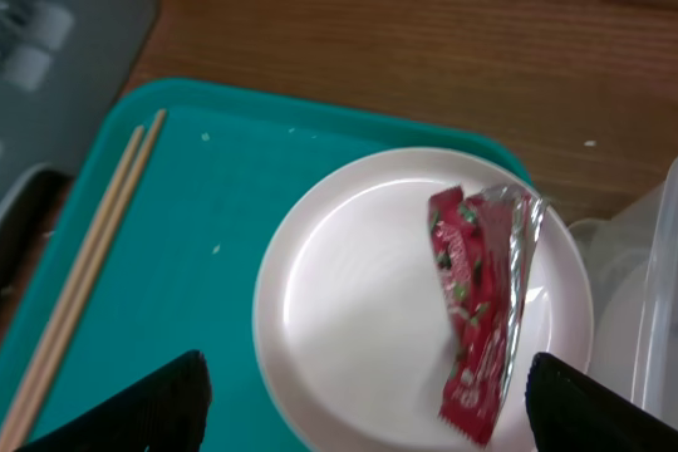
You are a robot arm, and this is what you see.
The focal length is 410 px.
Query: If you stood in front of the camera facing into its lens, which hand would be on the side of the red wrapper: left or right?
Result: Left.
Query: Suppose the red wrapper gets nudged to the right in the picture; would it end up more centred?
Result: No.
